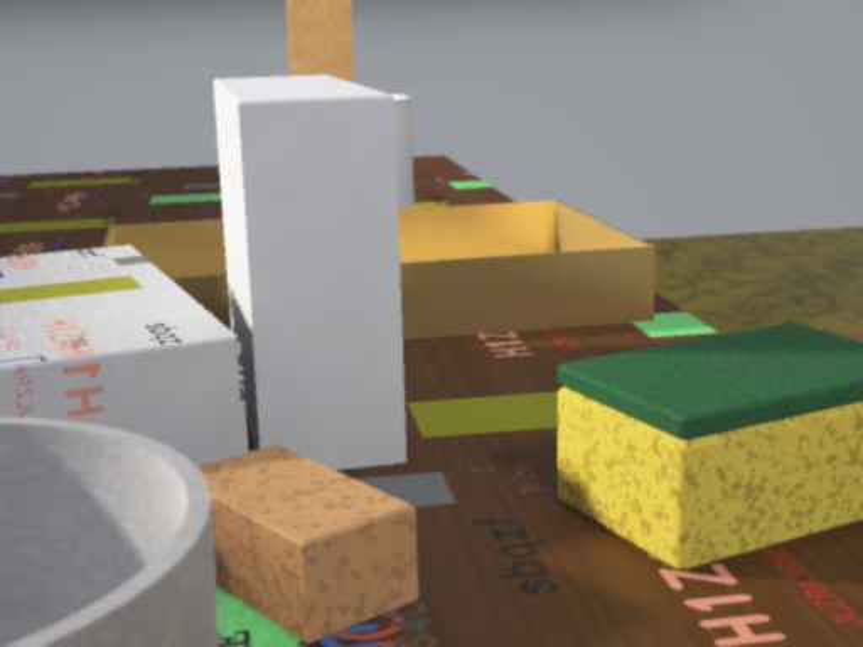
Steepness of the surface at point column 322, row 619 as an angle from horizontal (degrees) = 90
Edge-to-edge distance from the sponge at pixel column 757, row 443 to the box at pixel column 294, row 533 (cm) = 6.0
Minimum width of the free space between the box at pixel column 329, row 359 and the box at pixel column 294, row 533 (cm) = 3.8
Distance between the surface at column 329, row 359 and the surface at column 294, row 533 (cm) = 10.1
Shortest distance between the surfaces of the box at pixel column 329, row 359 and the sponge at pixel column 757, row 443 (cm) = 5.4
